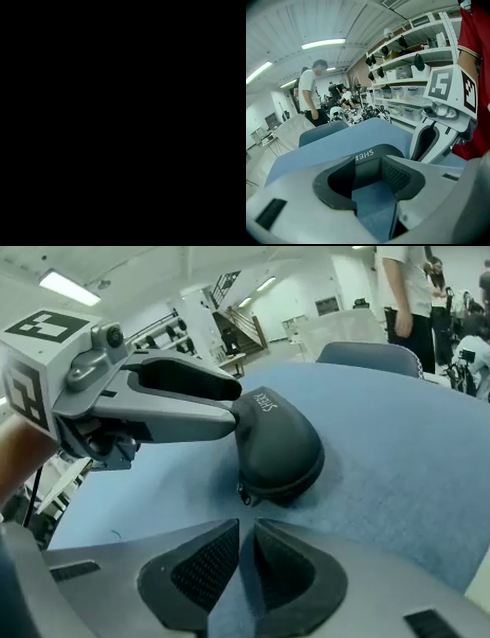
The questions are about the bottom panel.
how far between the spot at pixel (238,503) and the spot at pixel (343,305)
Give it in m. 5.37
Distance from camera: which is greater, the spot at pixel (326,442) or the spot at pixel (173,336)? spot at pixel (173,336)
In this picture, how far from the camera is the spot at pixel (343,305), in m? 3.02
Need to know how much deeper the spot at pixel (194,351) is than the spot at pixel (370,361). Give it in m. 2.70
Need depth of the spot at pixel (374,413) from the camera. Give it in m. 0.16
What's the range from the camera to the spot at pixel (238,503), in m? 0.14
